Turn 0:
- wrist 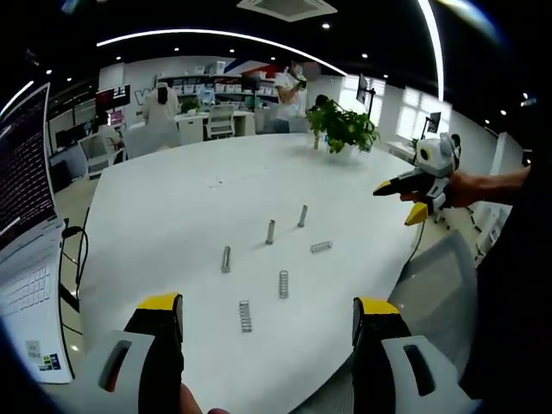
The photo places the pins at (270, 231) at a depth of 36.8 cm.
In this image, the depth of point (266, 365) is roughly 18.9 cm.
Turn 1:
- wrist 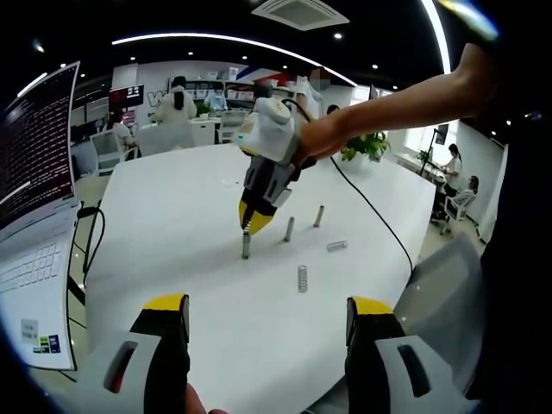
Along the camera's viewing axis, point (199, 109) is 301.0 cm out.
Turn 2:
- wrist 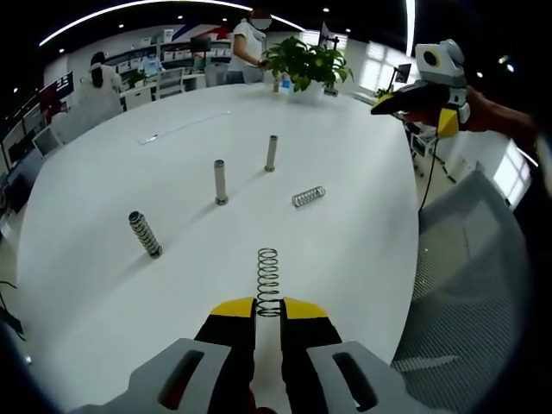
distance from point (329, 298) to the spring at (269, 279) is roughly 6.2 cm
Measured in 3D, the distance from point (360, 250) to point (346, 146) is 31.3 cm.
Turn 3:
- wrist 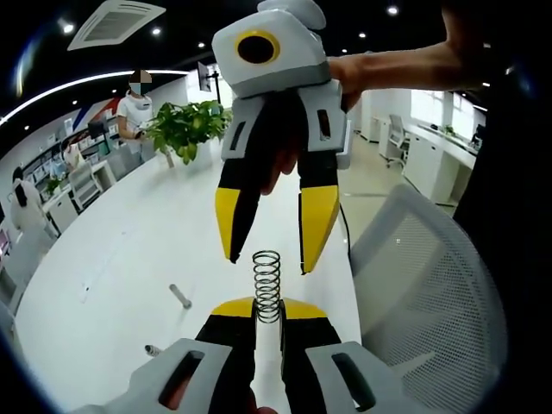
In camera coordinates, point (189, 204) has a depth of 50.9 cm.
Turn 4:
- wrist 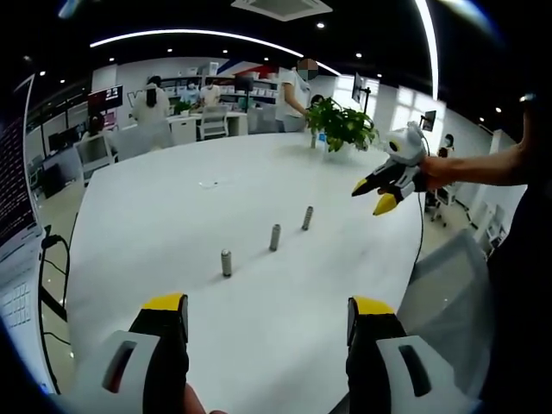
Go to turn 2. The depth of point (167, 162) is 27.8 cm.
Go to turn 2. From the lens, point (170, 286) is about 14.4 cm away.
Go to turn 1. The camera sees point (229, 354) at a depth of 18.6 cm.
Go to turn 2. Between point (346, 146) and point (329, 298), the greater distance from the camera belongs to point (346, 146).
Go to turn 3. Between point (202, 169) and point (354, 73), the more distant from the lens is point (202, 169).
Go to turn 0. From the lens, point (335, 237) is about 42.5 cm away.
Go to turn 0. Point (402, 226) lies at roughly 49.3 cm from the camera.
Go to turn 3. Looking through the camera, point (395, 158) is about 260.0 cm away.
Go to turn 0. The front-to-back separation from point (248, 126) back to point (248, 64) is 148.0 cm.
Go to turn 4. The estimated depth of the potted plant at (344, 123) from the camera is 73.0 cm.
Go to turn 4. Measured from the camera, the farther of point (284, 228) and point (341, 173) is point (341, 173).
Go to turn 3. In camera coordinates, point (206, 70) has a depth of 153.4 cm.
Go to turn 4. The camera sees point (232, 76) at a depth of 443.4 cm.
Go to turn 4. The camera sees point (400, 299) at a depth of 25.9 cm.
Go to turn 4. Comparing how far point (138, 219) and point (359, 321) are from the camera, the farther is point (138, 219).
